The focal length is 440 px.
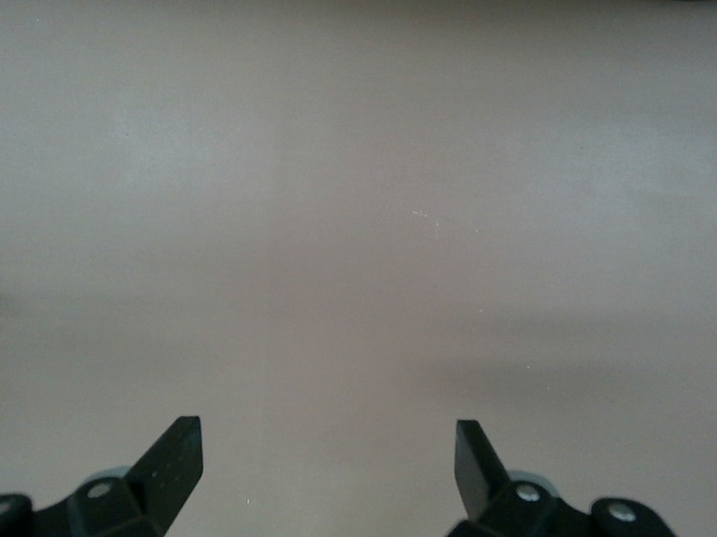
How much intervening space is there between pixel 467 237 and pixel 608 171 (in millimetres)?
195

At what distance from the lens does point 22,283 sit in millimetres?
566

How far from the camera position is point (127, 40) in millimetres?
524

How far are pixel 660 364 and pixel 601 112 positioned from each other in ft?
1.12

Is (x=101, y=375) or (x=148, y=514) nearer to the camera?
(x=148, y=514)

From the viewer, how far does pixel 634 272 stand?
22.02 inches

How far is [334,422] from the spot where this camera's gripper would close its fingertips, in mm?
452

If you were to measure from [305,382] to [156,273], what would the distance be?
0.24 m

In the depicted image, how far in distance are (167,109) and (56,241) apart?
0.742 feet

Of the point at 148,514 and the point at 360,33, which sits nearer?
the point at 148,514

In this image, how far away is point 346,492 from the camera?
60.4 centimetres

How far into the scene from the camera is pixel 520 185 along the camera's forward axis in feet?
1.79

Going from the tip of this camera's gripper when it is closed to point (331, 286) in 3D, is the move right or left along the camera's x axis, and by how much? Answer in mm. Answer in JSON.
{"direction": "left", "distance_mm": 28}

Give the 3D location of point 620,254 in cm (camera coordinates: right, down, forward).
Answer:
(33.4, -2.0, 55.6)

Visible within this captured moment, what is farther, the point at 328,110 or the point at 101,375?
the point at 101,375

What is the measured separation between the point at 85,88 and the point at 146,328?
1.019 ft

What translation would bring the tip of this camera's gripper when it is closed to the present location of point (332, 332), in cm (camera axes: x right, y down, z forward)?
(-2.8, 2.3, 40.9)

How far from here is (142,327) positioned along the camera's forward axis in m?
0.57

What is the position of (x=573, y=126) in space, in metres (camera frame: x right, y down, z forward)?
(0.263, -0.178, 0.535)

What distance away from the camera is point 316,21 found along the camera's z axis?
52.0 cm

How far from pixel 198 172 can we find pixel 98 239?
6.33 inches

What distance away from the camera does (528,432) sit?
59.0 cm

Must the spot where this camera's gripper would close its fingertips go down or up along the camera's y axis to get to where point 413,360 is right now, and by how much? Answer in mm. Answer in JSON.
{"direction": "down", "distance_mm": 61}

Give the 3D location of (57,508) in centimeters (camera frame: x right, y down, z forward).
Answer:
(-7.5, 5.9, 10.6)

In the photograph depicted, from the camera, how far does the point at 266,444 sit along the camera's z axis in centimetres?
59.5
